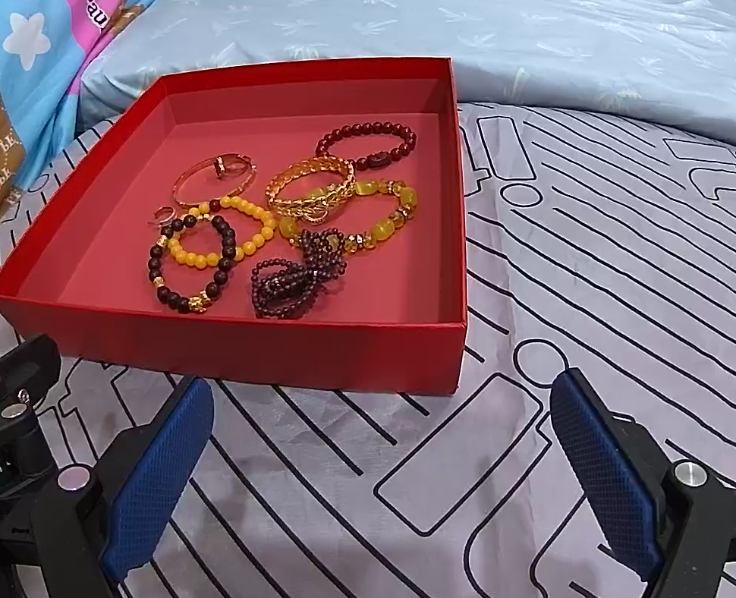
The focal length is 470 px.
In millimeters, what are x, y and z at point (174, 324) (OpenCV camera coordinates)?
(-77, 11, 177)

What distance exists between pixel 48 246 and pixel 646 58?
511mm

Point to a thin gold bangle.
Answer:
[215, 177]

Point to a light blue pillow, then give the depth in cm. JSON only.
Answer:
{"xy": [495, 3], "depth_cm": 43.3}

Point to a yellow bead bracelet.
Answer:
(267, 230)

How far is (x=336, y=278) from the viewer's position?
0.24m

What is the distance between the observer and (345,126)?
342mm

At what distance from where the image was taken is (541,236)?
253 mm

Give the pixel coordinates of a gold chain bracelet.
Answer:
(309,189)

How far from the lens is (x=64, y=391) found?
0.696ft

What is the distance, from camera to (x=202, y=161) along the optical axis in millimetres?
331

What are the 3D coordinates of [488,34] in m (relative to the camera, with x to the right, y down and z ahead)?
(0.111, -0.242, 0.375)

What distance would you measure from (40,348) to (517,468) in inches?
7.31

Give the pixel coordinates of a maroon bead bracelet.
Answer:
[370,140]

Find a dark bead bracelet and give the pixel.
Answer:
[188,276]

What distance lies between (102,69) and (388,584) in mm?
524

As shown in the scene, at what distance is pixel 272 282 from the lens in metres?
0.23

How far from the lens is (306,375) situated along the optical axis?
0.20 meters

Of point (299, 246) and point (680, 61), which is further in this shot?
point (680, 61)

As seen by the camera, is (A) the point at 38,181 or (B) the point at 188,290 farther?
(A) the point at 38,181

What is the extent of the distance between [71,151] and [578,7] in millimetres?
573

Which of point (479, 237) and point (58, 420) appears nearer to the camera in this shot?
point (58, 420)

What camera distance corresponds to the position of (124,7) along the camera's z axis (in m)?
0.51
